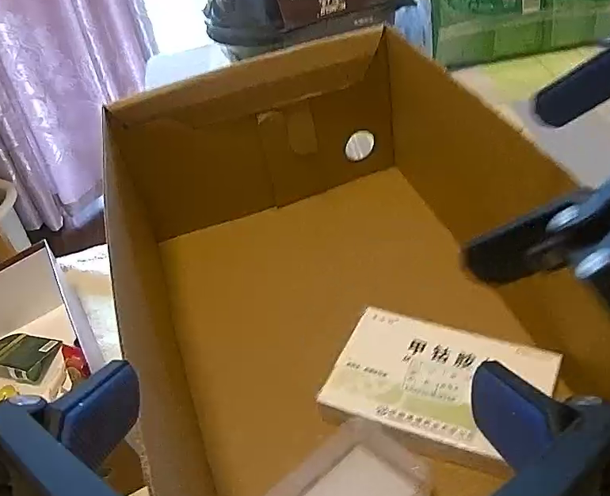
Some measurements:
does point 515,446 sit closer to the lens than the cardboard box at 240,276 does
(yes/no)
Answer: yes
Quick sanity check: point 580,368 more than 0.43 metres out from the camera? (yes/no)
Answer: no
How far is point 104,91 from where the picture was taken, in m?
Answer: around 1.563 metres
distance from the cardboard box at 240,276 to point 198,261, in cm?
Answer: around 3.8 centimetres
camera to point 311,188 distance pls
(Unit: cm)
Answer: around 46.6 centimetres
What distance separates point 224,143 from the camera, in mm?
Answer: around 417 millimetres
